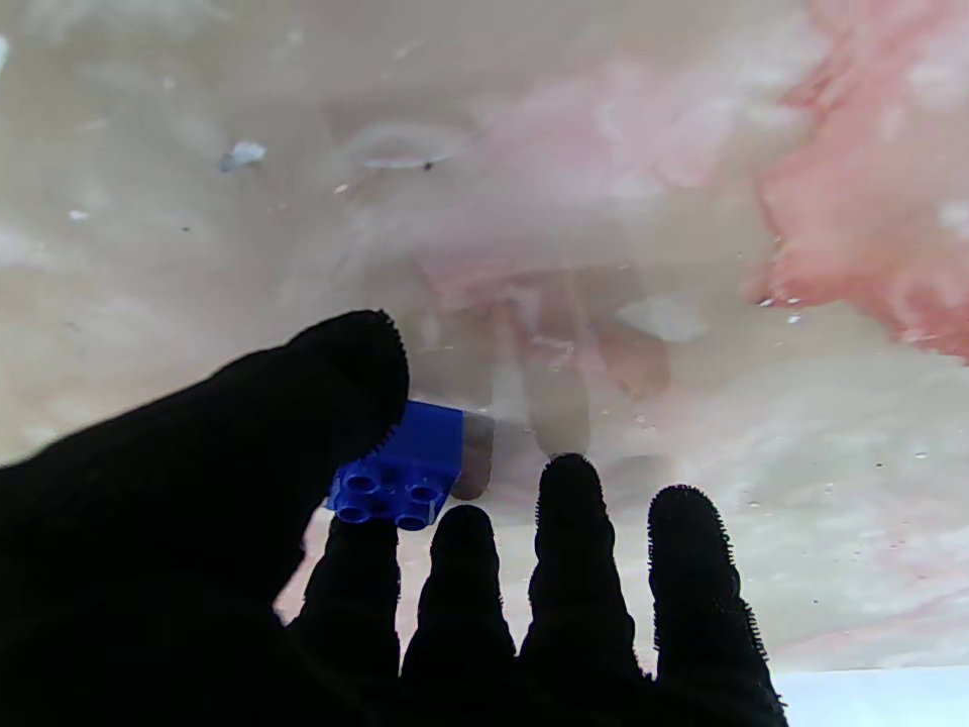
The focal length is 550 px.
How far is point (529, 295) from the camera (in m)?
0.13
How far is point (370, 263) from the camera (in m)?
0.12
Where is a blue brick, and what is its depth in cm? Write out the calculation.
Location: (400, 468)
Opposite edges: (387, 519), (412, 400)
Apparent size = √((412 - 387)² + (519 - 400)²) = 122 px
Real size ≈ 3.5 cm
Distance from the camera = focal length × real size / apparent size = 550 × 3.5 / 122 = 15.8 cm
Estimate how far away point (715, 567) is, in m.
0.12
